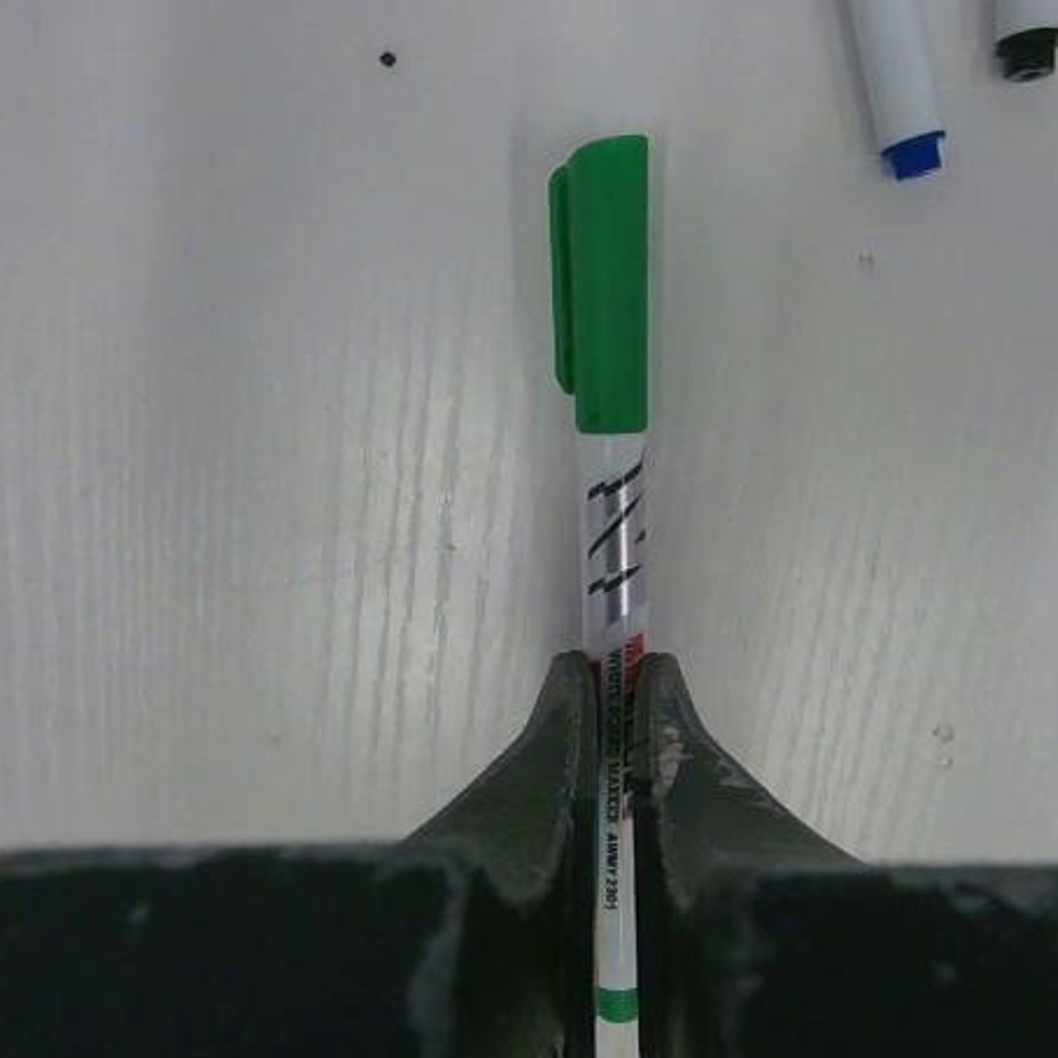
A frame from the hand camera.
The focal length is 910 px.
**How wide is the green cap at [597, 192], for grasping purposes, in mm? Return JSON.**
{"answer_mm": 14}

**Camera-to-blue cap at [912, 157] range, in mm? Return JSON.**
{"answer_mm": 136}

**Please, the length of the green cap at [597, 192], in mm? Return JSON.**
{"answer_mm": 40}

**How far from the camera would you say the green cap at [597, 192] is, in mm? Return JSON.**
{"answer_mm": 126}

